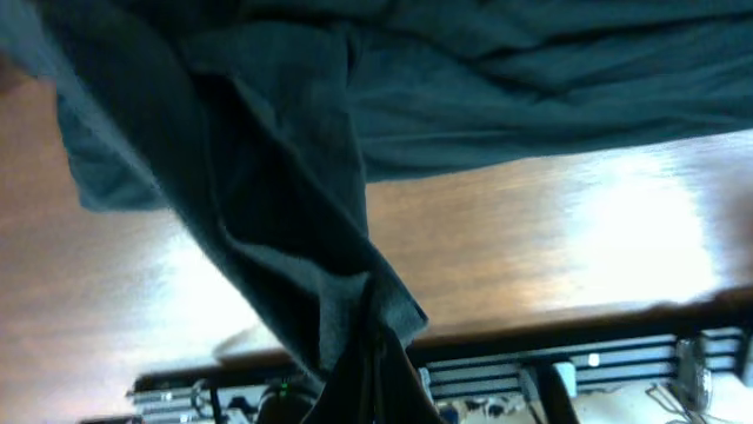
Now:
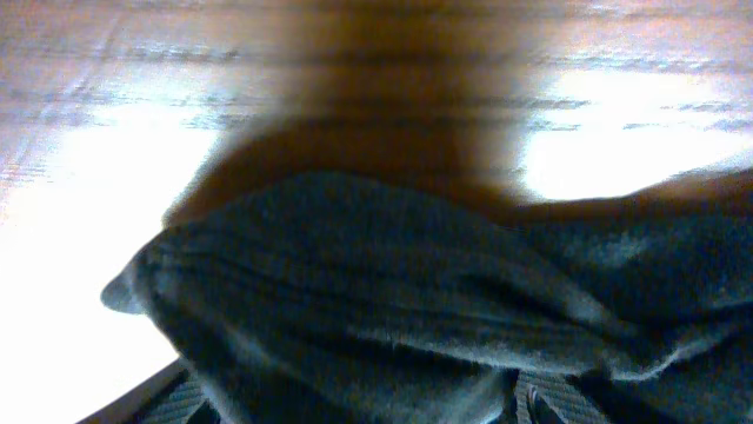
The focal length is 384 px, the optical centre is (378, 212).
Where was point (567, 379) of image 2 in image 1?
on the gripper
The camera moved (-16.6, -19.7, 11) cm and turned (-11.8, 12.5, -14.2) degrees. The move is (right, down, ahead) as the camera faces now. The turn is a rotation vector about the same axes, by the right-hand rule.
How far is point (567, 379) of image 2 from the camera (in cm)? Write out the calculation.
Match in image 1: it moves with the camera, so can't triangulate
Estimated depth: about 7.1 cm
